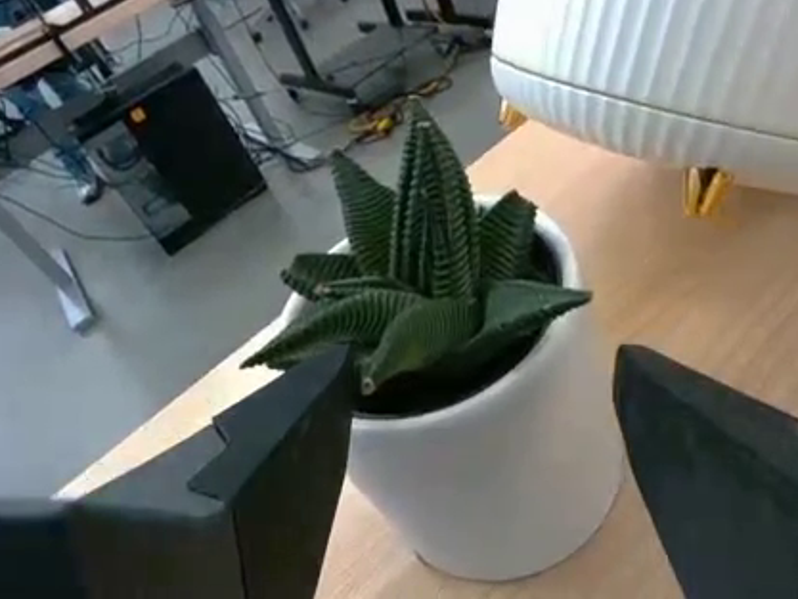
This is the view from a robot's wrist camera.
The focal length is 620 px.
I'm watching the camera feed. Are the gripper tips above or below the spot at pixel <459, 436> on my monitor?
above
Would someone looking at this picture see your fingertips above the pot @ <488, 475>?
yes
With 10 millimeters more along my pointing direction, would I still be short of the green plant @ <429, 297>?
yes
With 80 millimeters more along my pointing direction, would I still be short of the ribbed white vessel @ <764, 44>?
no
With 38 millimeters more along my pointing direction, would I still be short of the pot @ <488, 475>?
no
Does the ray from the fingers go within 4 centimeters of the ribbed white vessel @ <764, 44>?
no
